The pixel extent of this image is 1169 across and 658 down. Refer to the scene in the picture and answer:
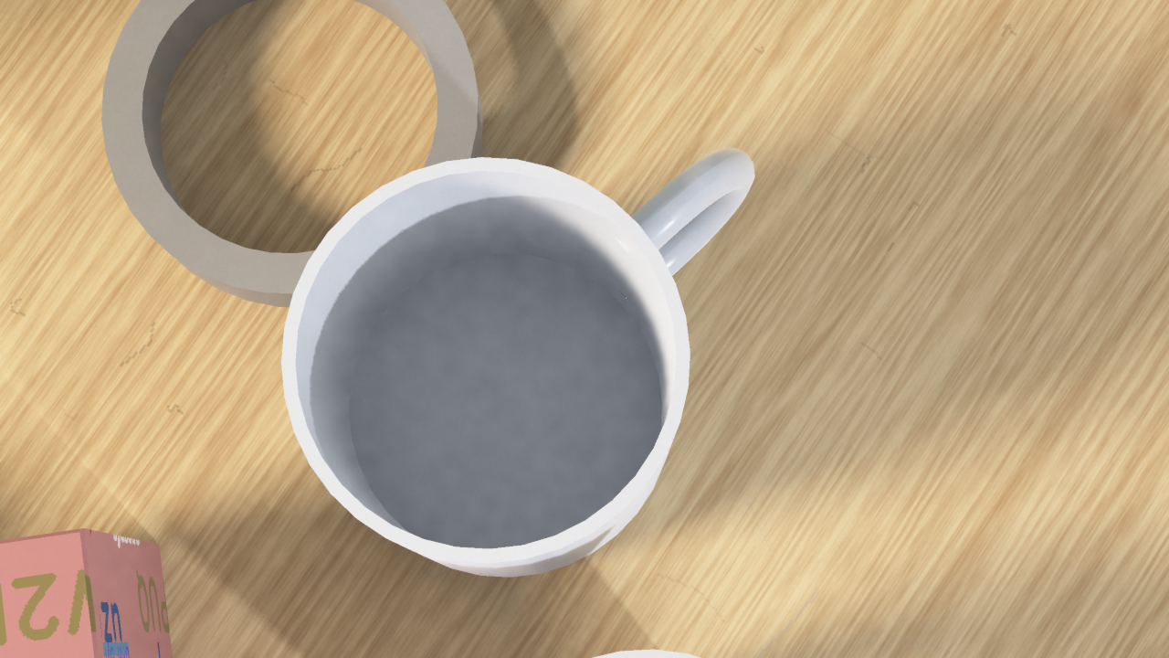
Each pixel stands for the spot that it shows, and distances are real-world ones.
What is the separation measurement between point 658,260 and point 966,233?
0.454 ft

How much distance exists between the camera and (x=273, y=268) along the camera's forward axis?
55.4cm

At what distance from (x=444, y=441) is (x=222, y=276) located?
0.07m

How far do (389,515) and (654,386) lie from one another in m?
0.08

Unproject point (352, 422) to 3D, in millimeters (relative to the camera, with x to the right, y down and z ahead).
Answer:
(-61, 24, 569)

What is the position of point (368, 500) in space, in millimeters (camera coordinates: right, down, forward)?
(-51, 41, 520)

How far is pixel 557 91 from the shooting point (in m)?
0.58

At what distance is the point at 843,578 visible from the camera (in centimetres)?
56.6

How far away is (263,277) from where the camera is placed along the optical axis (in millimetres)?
554

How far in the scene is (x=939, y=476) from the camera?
1.869 feet

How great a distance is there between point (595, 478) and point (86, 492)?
0.13 m

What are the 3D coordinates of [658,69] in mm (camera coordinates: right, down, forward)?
(20, -69, 586)

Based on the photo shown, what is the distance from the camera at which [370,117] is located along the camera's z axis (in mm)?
584

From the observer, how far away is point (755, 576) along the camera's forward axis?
0.57m

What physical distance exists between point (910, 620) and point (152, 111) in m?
0.24

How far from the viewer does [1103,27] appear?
0.59 metres

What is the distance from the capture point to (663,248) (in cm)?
54.8

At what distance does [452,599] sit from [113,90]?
6.21 inches
